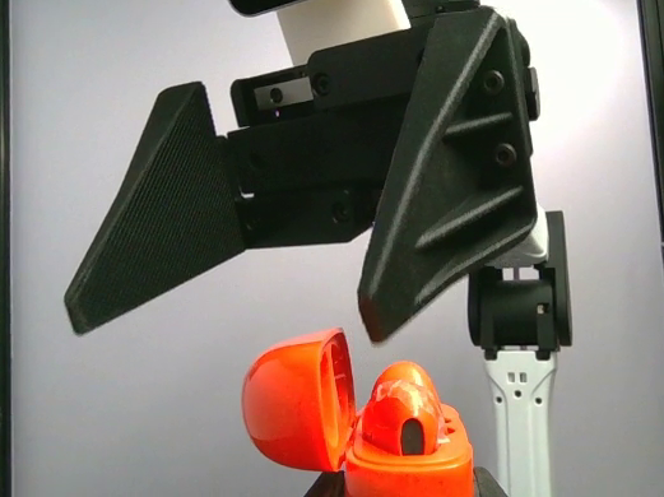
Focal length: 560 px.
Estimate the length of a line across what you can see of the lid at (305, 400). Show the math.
Actual size ≈ 1.8 cm
Edges: (242, 400), (353, 400)
Size in the image = 353 − 242 = 111 px
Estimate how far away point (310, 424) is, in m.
0.081
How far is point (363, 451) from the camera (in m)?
0.077
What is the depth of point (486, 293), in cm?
49.8
